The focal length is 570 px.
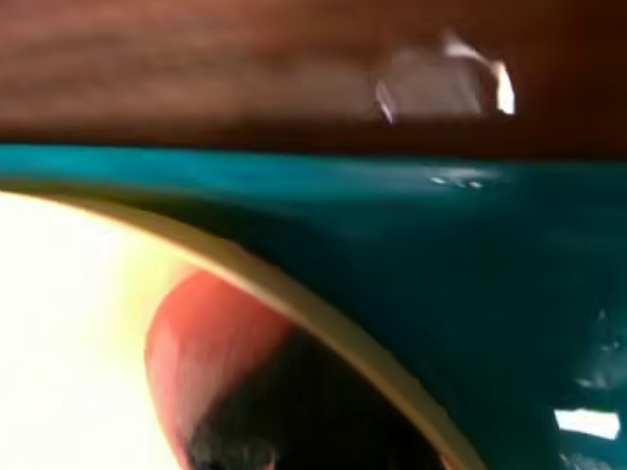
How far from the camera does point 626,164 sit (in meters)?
0.07

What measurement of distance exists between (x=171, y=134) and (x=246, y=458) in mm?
58

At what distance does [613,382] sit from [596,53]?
0.156 ft

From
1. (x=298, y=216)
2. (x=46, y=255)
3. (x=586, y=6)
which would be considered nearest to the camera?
(x=586, y=6)

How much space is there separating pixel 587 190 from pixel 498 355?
0.03m

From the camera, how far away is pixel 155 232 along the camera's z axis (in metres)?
0.10

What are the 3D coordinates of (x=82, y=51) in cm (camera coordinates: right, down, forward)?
(-4.1, -3.3, 10.4)

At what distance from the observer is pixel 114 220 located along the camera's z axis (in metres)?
0.10

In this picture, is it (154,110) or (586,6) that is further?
(154,110)

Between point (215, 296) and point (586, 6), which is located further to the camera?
point (215, 296)

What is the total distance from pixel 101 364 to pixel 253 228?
0.05m

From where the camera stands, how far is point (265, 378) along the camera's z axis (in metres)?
0.10

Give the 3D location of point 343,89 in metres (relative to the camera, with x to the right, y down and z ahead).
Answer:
(0.005, -0.023, 0.088)

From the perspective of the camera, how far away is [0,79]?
0.11 m

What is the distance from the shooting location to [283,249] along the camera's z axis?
0.312 ft

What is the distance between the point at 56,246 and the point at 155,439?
0.04 m

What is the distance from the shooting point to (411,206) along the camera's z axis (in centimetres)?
8.4

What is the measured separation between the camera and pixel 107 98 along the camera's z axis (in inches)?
4.14

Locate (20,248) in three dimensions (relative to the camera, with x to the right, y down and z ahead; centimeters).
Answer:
(-5.8, 0.2, 11.7)

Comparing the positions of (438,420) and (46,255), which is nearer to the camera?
(438,420)

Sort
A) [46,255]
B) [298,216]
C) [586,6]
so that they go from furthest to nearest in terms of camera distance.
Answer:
[46,255] → [298,216] → [586,6]

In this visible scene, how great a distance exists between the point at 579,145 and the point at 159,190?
0.228 ft

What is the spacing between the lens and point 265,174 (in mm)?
94
